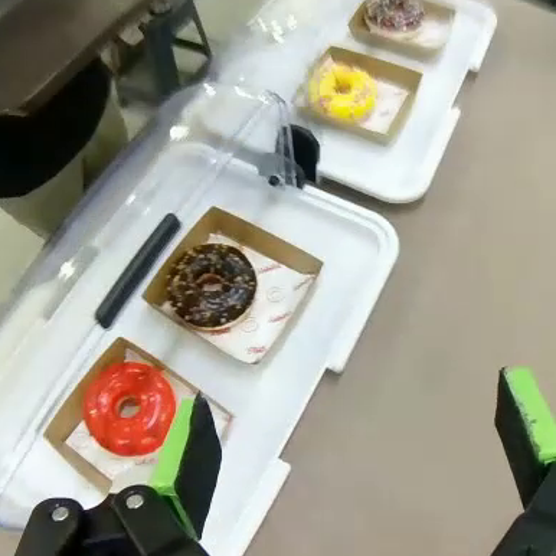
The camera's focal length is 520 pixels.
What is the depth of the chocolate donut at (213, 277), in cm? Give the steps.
Real span: about 8.9 cm
Opposite edges: (167, 286), (255, 286)
Apparent span = 255 - 167 = 88 px
Distance from the camera = focal length * real span / apparent span = 520 * 8.9 / 88 = 52.6 cm
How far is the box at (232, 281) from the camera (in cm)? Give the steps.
Real span: about 14.4 cm
Opposite edges: (178, 248), (294, 320)
Apparent span = sqrt((294 - 178)^2 + (320 - 248)^2) = 137 px
Distance from the camera = focal length * real span / apparent span = 520 * 14.4 / 137 = 54.7 cm
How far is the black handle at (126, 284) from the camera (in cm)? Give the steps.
Real span: about 9.0 cm
Opposite edges: (99, 323), (175, 215)
Apparent span = sqrt((175 - 99)^2 + (323 - 215)^2) = 132 px
Distance from the camera = focal length * real span / apparent span = 520 * 9.0 / 132 = 35.5 cm
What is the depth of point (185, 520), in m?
0.10
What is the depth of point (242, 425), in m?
0.47
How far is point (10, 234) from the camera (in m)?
1.62
